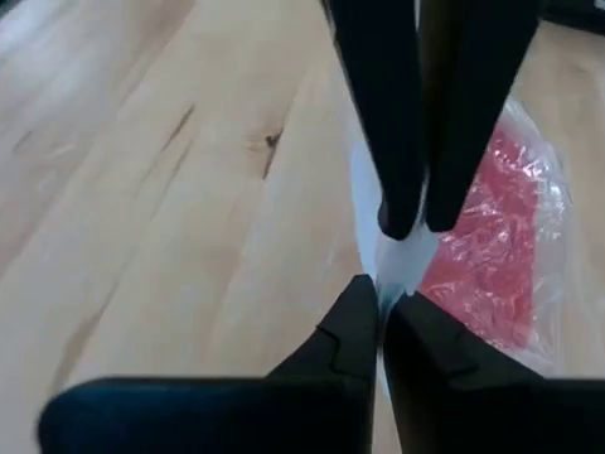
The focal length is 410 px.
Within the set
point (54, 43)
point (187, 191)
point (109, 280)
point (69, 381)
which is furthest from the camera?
point (54, 43)

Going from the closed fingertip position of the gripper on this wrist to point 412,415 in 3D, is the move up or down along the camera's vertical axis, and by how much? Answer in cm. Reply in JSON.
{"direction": "down", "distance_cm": 1.8}

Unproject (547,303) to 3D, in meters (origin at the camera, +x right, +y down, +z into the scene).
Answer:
(0.117, 0.036, 0.185)

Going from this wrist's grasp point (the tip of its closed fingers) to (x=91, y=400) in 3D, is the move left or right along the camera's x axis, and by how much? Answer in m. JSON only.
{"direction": "left", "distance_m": 0.038}

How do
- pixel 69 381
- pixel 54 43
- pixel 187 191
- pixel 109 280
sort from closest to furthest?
pixel 69 381
pixel 109 280
pixel 187 191
pixel 54 43

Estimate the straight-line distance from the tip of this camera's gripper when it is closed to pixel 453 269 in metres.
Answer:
0.09

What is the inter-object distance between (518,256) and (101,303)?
0.620 feet

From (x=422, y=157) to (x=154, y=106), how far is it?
0.21 meters

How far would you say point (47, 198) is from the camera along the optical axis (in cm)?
20.0

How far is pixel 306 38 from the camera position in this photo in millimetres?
281

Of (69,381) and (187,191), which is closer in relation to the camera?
(69,381)

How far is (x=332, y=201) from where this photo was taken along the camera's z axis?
8.28 inches

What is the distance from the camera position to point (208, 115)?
23.6 centimetres

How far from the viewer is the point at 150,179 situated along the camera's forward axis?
0.21 meters

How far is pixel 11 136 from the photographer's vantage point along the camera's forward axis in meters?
0.22

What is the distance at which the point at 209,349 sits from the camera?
0.17 m

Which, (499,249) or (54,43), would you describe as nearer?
(499,249)

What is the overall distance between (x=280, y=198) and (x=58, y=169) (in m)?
0.11

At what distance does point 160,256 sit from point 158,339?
0.123 ft

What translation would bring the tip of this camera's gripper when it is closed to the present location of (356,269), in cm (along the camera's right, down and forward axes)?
(0.5, 0.2, 8.3)

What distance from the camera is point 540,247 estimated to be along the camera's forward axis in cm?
19.8

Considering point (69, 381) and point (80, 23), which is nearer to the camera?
point (69, 381)

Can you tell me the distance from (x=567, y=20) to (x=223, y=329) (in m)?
0.36

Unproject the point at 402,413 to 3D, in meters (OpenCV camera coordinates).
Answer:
(0.021, 0.038, 0.082)

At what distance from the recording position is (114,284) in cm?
18.0

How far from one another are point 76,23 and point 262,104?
133mm

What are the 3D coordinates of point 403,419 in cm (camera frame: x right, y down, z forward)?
(2.1, 3.9, 8.1)
